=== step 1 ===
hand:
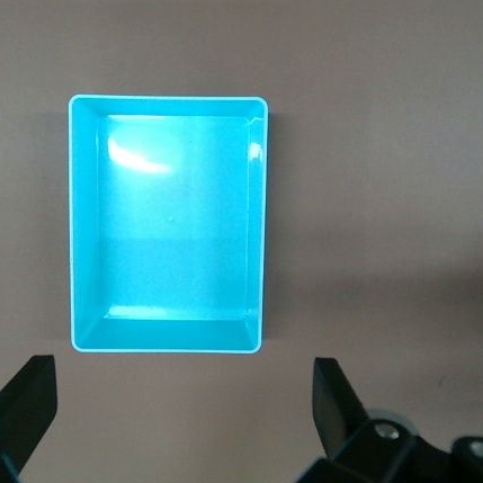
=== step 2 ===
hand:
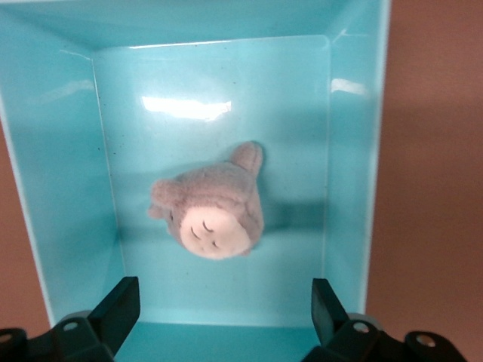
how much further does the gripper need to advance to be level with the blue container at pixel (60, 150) 78 millimeters.
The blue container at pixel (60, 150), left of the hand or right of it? Left.
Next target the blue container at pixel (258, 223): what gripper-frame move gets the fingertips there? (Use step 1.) 72 millimeters to the right, 18 millimeters up, 422 millimeters forward.
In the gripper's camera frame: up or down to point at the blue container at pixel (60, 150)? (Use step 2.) Up.
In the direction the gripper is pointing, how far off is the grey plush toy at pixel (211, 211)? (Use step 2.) 52 millimeters.
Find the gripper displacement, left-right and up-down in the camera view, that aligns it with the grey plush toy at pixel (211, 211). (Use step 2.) 13 millimeters to the left, 38 millimeters up.
